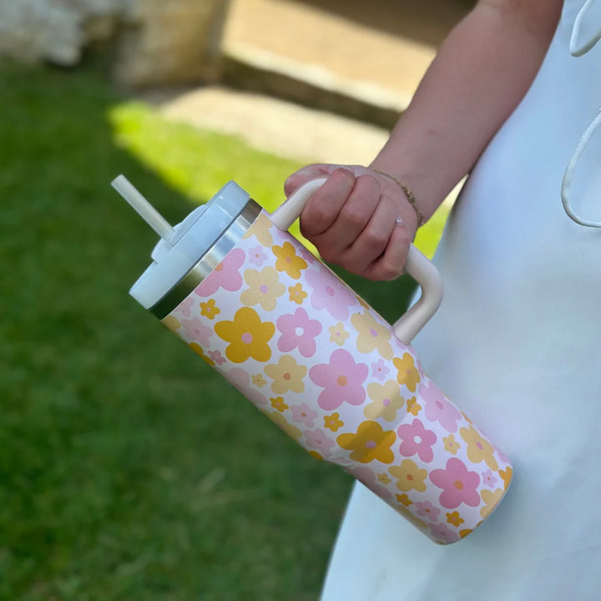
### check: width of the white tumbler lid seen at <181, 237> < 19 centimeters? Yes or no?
yes

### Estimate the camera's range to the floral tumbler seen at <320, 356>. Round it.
81 centimeters

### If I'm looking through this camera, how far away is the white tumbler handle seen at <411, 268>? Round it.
84 centimeters

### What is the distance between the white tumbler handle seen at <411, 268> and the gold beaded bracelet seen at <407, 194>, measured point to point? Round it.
7 centimeters

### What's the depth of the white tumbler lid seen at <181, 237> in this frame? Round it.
79 centimeters

